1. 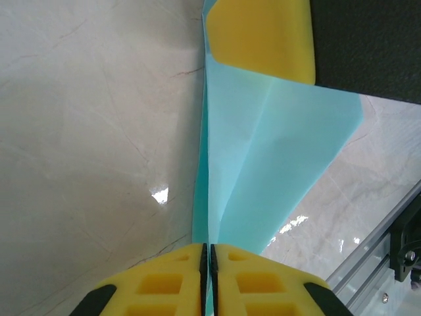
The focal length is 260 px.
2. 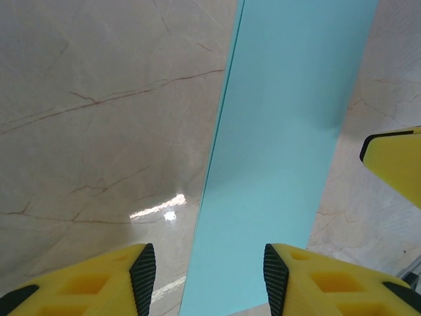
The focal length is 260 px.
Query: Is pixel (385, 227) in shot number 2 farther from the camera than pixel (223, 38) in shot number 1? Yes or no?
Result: Yes
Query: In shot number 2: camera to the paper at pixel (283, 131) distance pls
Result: Roughly 134 mm
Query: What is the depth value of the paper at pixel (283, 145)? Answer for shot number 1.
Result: Roughly 136 mm
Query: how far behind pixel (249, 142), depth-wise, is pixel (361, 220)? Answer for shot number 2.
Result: Roughly 105 mm
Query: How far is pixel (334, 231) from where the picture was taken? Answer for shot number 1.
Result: Roughly 185 mm
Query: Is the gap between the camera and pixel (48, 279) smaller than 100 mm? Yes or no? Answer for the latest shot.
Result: Yes
